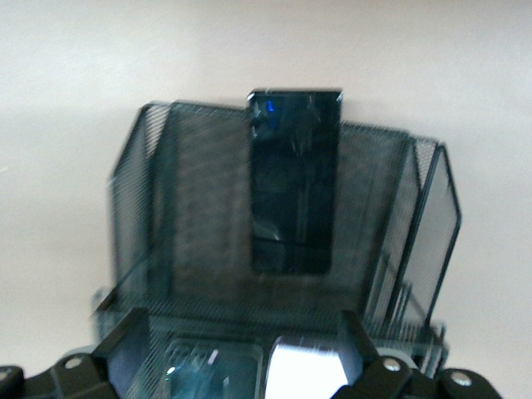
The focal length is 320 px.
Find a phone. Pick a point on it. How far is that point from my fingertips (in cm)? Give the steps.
Where the fingertips would meet: pixel (246, 317), depth ≈ 16.4 cm
Phone: pixel (294, 126), depth ≈ 25.9 cm
Forward = object depth - fingertip depth = 25.9 - 16.4 = 9.5 cm
Right of the fingertips ≈ 3.2 cm
Down from the fingertips ≈ -11.9 cm
Total distance = √(forward² + right² + down²) = √(9.5² + 3.2² + (-11.9)²) = 15.6 cm
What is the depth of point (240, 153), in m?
0.329
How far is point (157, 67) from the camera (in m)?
0.308
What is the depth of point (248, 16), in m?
0.295
